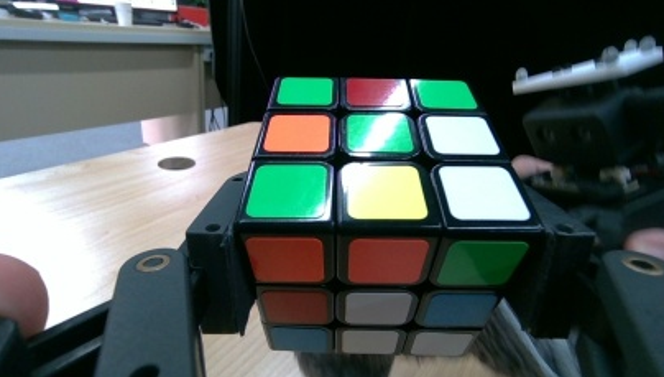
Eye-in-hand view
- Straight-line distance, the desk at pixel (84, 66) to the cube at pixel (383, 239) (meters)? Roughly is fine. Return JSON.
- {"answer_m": 1.74}
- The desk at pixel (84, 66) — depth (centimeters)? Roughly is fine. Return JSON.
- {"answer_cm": 141}
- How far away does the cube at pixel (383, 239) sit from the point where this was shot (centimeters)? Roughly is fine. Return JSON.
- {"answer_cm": 7}
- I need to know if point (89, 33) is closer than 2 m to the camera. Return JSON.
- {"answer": true}
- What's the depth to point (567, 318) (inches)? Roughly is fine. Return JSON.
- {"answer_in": 3}
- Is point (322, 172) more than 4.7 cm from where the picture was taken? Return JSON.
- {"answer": true}
